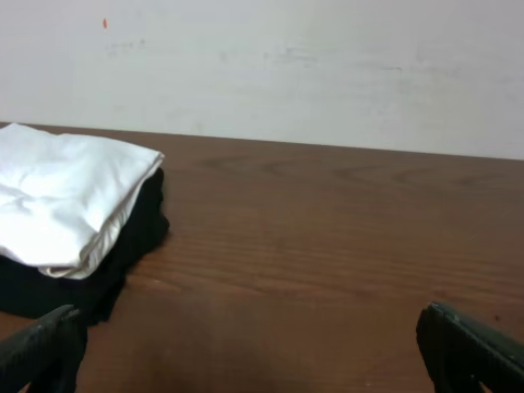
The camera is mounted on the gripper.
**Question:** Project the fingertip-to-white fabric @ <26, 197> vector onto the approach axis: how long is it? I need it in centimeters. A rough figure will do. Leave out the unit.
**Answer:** 18

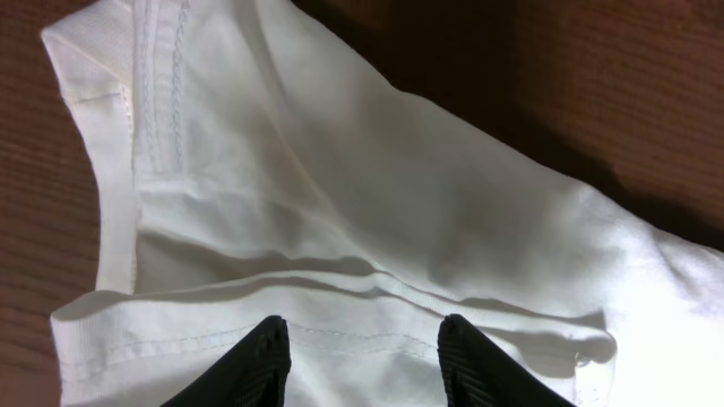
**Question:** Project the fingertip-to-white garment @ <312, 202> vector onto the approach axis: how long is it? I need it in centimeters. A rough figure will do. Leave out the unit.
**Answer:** 4

